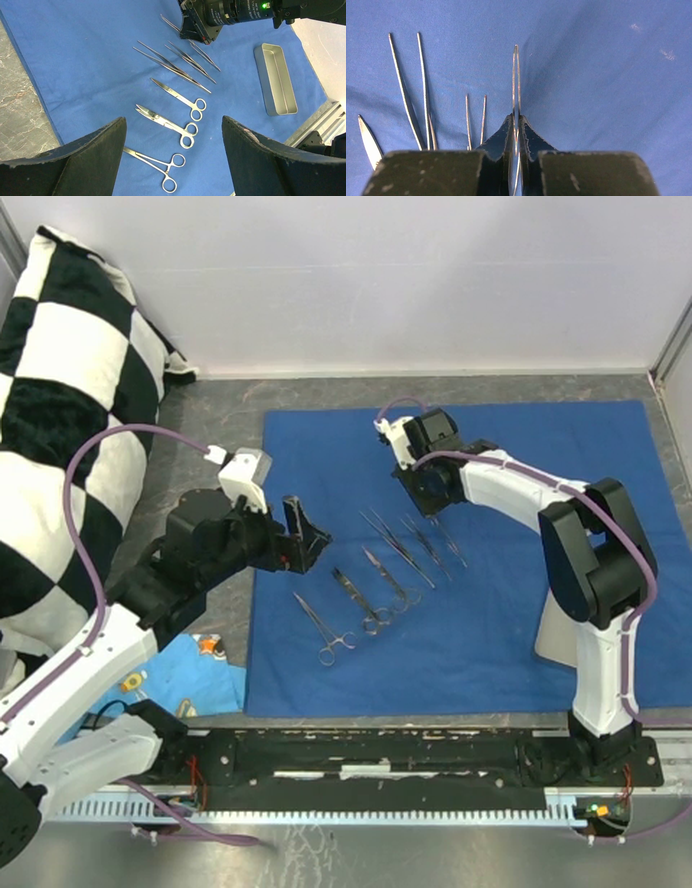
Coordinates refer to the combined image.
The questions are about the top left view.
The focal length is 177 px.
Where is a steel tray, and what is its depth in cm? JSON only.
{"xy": [275, 79], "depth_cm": 50.8}
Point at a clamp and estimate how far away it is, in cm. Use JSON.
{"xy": [157, 161], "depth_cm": 32.0}
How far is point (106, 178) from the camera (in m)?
0.10
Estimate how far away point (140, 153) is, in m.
0.31
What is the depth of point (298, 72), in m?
0.56
